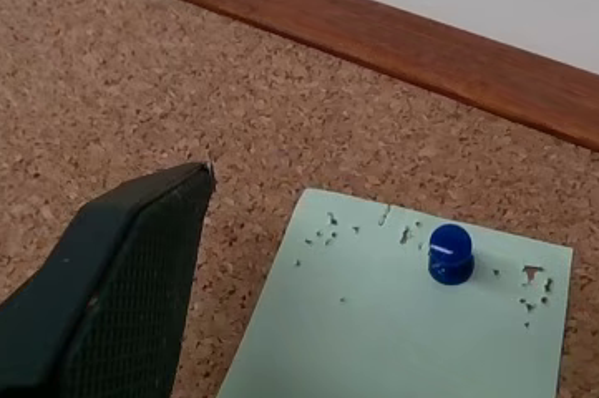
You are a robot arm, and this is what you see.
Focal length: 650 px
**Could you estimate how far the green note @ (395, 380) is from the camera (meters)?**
0.104 m

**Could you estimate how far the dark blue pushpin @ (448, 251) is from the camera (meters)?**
0.110 m

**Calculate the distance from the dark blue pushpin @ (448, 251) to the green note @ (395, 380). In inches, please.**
0.9 in

